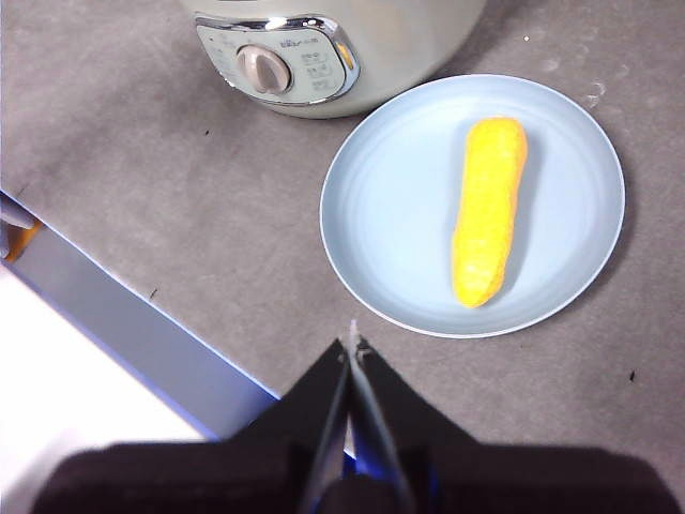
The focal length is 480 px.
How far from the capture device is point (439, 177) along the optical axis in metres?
0.356

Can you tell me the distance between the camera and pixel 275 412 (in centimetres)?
8.8

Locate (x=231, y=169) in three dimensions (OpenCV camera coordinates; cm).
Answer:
(-10.5, -7.5, 42.5)

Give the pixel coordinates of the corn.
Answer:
(488,210)

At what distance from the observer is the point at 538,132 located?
34.4 cm

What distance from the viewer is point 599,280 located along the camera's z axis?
302 mm

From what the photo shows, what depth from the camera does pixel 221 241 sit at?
1.306 feet

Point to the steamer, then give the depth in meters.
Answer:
(321,54), 0.315 meters

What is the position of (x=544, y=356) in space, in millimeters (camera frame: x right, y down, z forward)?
(117, 61, 294)

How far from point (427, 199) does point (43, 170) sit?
0.399 meters

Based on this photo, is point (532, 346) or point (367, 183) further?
point (367, 183)

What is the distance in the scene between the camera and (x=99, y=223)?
0.443 metres

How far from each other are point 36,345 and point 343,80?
0.342 metres

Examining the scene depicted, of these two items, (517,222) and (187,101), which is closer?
(517,222)

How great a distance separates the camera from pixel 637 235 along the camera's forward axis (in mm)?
306

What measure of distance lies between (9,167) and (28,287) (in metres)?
0.151

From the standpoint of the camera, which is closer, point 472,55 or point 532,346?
point 532,346

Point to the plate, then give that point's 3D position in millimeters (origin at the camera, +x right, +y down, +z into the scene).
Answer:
(375,192), at (18, -48, 365)

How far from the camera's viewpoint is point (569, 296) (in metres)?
0.284

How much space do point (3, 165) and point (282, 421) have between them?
1.883 ft
